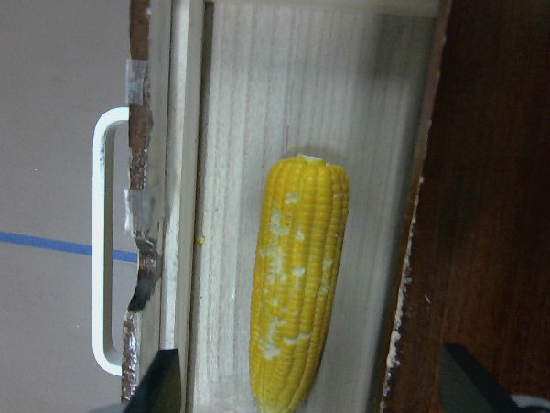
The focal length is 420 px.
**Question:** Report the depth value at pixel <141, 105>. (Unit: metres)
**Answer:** 0.202 m

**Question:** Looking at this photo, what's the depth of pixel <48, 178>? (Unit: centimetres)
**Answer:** 40.1 cm

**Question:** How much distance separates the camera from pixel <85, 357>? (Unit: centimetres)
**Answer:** 43.2 cm

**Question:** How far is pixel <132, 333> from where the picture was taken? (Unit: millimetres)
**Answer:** 223 mm

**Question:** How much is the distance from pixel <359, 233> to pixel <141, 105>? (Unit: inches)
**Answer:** 6.2 in

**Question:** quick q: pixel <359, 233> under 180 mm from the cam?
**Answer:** no

